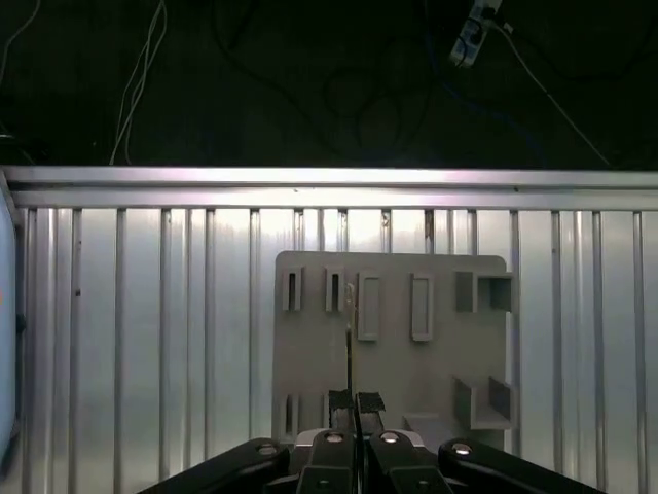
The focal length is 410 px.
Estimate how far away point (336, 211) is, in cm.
37.4
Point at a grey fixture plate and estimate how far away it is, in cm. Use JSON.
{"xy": [433, 311], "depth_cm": 35.3}
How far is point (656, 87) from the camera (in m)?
1.263
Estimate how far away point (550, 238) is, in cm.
37.9
